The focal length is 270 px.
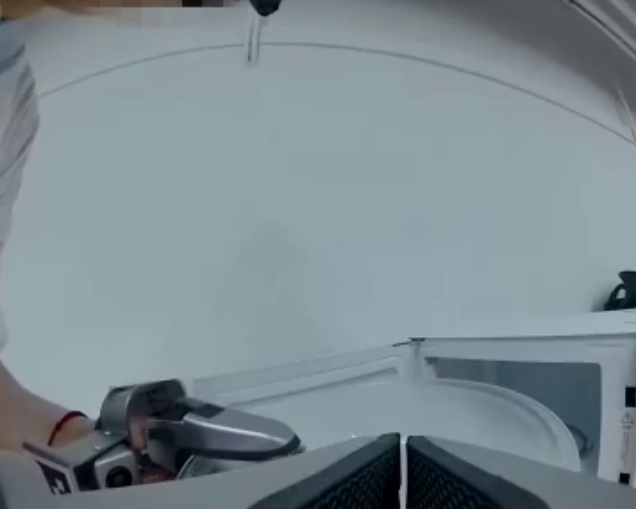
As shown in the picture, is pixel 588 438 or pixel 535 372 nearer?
pixel 588 438

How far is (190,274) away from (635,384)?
931 millimetres

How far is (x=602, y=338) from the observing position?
0.508 ft

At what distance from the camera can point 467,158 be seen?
2.953ft

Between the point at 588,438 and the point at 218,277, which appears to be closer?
the point at 588,438

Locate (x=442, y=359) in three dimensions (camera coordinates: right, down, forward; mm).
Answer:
(210, 183, 410)

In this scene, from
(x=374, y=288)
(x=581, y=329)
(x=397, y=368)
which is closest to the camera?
(x=581, y=329)

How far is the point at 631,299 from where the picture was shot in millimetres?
663

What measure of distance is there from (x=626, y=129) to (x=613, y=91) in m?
0.399

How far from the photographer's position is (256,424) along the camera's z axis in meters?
0.163

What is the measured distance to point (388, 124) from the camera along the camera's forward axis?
91.4 cm

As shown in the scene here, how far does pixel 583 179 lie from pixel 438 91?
0.869 m

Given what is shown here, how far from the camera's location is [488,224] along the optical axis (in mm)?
836

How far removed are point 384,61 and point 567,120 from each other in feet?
3.499

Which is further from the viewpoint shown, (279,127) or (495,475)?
(279,127)

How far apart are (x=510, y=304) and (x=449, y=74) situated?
102.4 centimetres

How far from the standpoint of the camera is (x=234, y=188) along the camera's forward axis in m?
0.841

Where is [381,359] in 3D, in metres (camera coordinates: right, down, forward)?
(0.091, 0.160, 0.382)

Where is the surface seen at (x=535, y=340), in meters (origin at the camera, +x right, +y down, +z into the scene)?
(0.238, 0.091, 0.225)

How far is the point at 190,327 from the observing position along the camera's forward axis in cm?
75.5

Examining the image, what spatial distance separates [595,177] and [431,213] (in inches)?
44.41

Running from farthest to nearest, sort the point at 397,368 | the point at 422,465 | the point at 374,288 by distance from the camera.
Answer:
the point at 374,288, the point at 397,368, the point at 422,465

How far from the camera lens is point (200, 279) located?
78.1cm
